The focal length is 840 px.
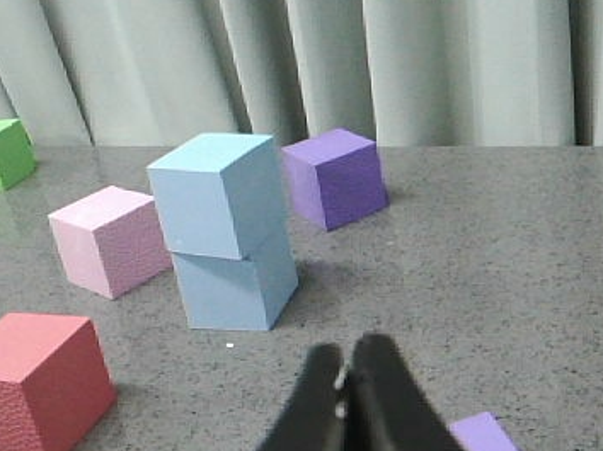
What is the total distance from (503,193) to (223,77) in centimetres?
36.0

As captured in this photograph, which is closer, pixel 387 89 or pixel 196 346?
pixel 196 346

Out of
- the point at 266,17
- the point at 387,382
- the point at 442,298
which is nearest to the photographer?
the point at 387,382

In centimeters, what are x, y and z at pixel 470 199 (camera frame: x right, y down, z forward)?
(14.1, -2.1, 69.0)

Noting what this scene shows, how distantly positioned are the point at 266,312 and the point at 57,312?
7.03 inches

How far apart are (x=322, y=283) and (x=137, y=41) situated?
0.426 metres

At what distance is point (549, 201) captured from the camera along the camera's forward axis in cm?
66.5

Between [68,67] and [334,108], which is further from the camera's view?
[68,67]

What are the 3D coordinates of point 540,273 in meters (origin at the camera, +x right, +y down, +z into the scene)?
(0.164, 0.033, 0.570)

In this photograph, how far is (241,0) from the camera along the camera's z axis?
84.4cm

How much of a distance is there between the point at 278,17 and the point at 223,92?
102mm

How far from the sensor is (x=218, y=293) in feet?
1.846

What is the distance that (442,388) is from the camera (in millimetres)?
477

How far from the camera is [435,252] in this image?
2.036ft

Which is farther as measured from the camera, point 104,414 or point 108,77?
point 108,77

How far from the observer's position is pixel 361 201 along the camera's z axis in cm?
69.2

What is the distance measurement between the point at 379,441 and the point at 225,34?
83.6cm

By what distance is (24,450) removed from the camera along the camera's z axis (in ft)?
1.562

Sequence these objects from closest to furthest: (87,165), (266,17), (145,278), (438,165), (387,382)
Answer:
(387,382), (145,278), (438,165), (266,17), (87,165)

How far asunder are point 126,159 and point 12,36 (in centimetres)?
19.5

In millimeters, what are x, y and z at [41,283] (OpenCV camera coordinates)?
(-208, 46, 693)

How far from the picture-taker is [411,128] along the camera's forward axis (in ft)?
2.720

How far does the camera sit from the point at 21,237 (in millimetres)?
785
